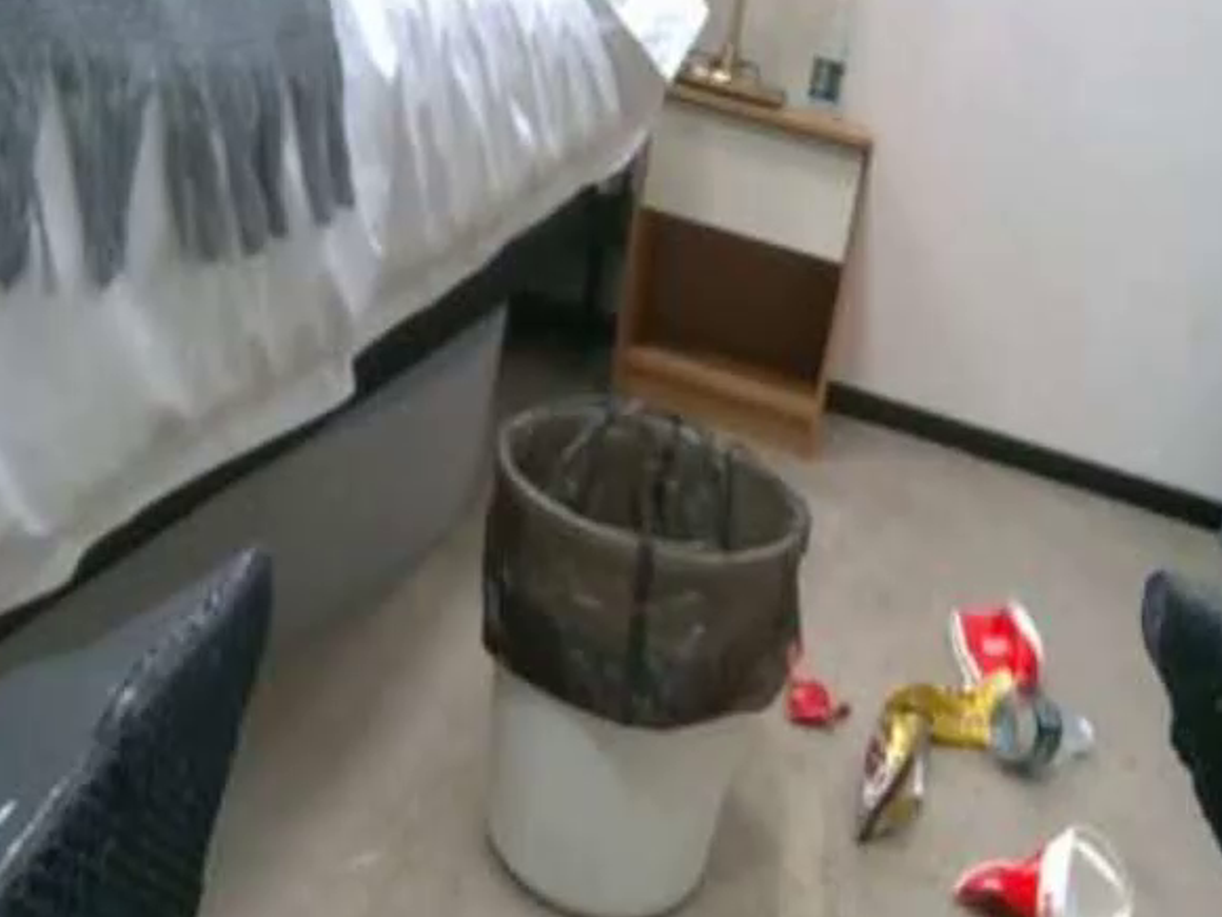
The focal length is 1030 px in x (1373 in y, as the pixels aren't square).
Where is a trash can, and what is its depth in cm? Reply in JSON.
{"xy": [645, 547], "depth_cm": 69.7}
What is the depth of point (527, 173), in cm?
122.4
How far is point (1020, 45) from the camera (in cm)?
185.7
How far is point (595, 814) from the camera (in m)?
0.782
